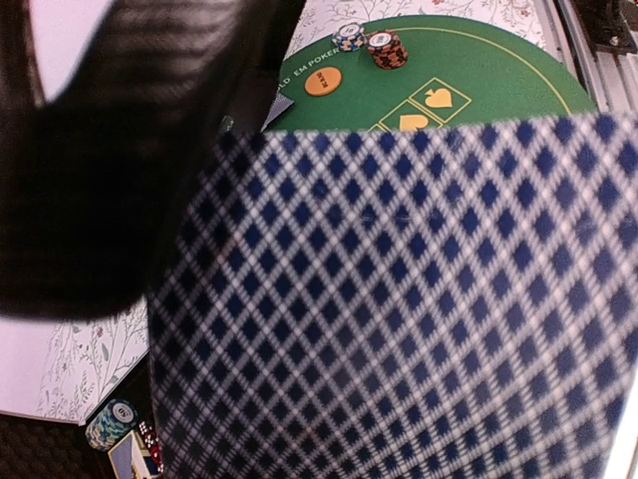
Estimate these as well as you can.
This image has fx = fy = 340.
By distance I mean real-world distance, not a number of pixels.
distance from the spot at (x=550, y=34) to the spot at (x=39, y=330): 90.6 cm
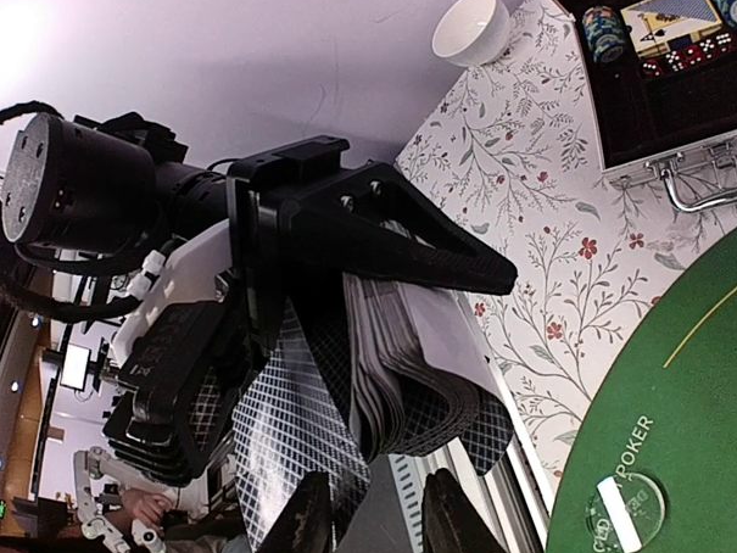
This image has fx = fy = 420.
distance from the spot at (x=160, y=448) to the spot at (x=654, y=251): 33.4 cm
